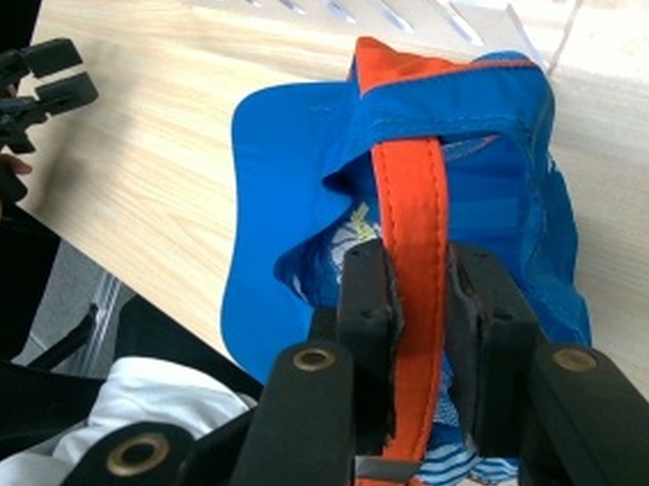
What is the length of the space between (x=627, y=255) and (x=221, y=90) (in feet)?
0.948

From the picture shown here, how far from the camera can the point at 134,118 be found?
0.430 m

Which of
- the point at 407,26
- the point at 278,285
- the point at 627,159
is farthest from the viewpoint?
the point at 278,285

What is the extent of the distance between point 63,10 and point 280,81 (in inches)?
12.56

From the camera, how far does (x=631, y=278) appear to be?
0.202 m

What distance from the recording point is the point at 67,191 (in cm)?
48.0

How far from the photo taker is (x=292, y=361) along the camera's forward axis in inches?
2.82

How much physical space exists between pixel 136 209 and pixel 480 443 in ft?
1.264

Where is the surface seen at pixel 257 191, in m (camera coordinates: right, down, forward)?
(-0.041, -0.033, 0.322)

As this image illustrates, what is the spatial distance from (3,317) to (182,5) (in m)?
1.338

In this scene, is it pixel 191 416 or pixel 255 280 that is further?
pixel 191 416

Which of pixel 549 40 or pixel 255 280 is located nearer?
pixel 549 40

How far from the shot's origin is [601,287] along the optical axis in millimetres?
209

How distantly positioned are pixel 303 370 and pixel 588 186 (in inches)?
7.70

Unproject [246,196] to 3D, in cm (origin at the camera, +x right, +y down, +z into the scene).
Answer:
(-4.9, -3.0, 32.6)

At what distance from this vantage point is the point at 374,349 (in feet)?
0.248

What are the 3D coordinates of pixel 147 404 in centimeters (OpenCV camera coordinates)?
(-16.1, 15.0, 47.5)

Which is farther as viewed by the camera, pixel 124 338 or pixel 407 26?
pixel 124 338

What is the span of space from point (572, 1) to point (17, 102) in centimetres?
38.1

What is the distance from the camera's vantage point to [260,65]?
34.9cm

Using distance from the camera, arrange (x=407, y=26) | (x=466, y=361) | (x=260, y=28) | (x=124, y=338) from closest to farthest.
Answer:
1. (x=466, y=361)
2. (x=407, y=26)
3. (x=260, y=28)
4. (x=124, y=338)

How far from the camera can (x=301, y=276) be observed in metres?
0.291

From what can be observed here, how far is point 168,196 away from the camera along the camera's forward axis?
0.394m
